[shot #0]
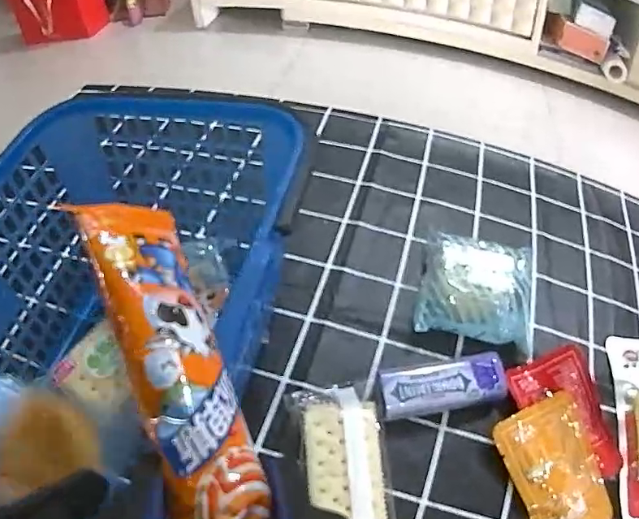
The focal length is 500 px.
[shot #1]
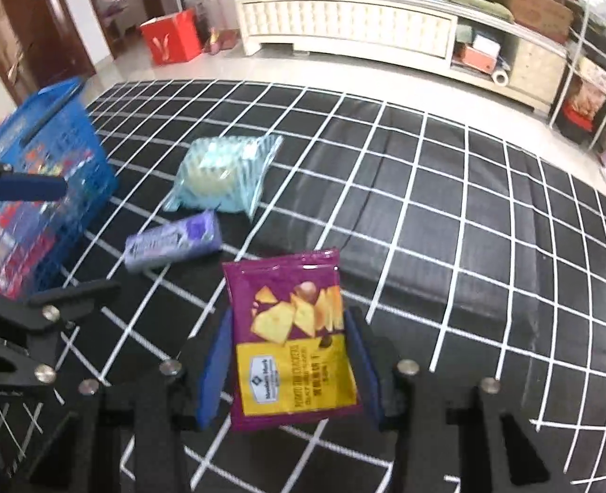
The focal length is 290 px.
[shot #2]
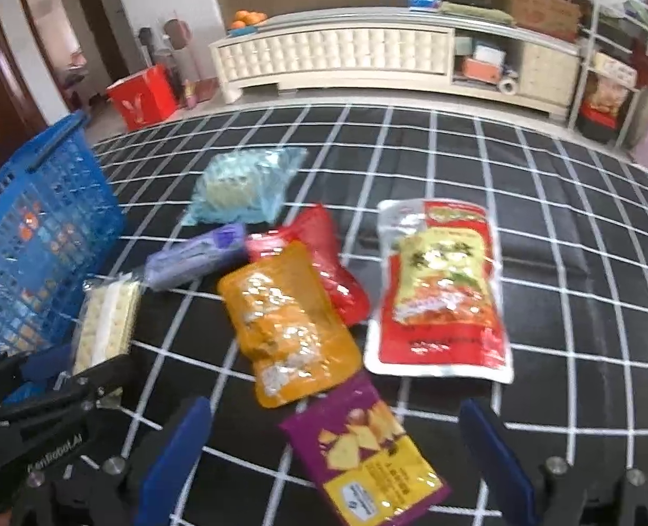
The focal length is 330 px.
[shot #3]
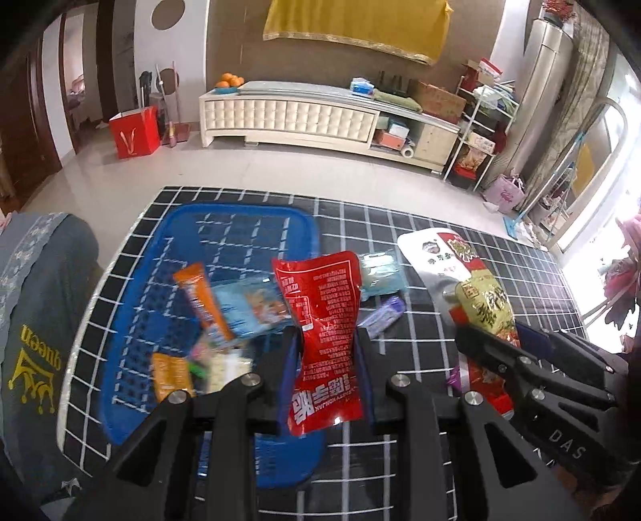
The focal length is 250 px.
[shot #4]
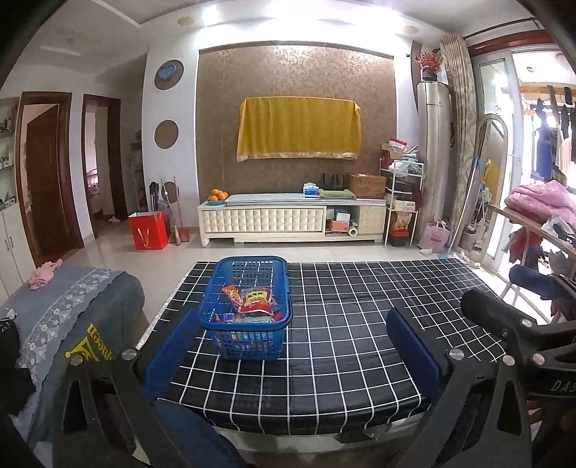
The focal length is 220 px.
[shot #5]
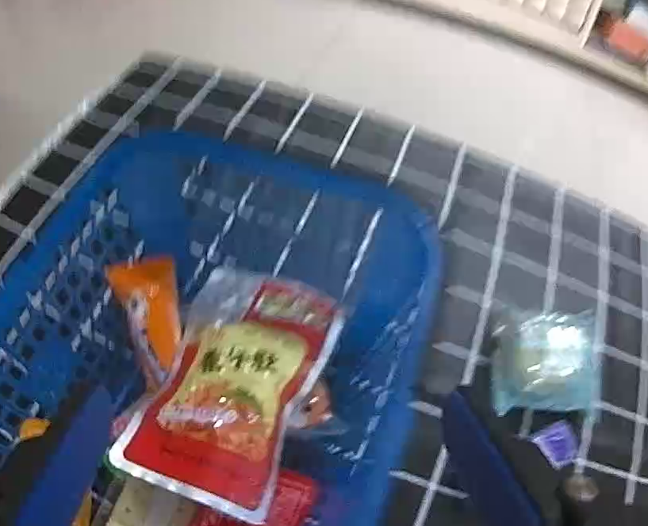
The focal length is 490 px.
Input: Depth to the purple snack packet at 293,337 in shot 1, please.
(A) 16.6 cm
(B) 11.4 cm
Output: (B) 11.4 cm
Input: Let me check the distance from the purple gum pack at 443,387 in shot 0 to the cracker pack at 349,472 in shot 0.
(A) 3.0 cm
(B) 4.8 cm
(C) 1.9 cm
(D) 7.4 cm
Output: (D) 7.4 cm
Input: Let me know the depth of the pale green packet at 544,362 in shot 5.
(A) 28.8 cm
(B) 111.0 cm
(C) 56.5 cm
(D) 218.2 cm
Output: (A) 28.8 cm
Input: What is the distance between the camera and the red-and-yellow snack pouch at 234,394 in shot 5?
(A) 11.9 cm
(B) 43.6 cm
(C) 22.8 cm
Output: (C) 22.8 cm
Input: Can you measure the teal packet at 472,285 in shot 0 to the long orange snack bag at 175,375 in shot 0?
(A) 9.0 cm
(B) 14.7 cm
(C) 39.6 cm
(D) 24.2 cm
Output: (D) 24.2 cm
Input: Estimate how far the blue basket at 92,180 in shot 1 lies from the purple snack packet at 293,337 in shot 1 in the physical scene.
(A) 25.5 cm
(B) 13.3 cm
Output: (A) 25.5 cm
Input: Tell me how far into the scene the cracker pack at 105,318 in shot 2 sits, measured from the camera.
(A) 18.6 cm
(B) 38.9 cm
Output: (A) 18.6 cm
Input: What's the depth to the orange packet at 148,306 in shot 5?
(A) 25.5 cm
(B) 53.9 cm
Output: (A) 25.5 cm
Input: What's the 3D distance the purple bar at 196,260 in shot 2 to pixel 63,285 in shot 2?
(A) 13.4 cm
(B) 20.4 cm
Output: (A) 13.4 cm
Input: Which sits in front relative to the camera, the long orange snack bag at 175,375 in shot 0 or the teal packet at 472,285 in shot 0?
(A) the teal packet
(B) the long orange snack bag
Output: (B) the long orange snack bag
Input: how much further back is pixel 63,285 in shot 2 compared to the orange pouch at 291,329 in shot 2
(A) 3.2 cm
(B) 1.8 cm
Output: (A) 3.2 cm
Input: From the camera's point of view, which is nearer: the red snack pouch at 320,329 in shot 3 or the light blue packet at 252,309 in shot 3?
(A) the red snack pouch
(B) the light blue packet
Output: (A) the red snack pouch
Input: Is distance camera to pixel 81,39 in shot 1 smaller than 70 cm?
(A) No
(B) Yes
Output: (A) No
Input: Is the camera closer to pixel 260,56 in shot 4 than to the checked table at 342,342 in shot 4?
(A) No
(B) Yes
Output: (A) No
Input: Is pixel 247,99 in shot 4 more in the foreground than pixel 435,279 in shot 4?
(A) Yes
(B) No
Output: (B) No
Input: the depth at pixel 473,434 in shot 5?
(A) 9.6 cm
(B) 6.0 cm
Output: (A) 9.6 cm
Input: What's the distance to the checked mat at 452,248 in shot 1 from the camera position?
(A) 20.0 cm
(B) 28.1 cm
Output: (A) 20.0 cm
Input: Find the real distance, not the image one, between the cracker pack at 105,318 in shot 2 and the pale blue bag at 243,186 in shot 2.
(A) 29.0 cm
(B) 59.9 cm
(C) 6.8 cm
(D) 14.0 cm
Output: (D) 14.0 cm
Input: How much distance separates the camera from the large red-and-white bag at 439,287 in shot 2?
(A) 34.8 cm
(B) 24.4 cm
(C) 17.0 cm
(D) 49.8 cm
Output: (C) 17.0 cm
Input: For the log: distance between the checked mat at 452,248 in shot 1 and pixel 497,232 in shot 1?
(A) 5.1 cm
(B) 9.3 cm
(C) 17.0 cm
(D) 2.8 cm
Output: (A) 5.1 cm
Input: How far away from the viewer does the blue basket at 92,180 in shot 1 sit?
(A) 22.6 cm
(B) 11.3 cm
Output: (A) 22.6 cm
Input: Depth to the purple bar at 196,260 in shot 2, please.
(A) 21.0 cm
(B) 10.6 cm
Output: (A) 21.0 cm
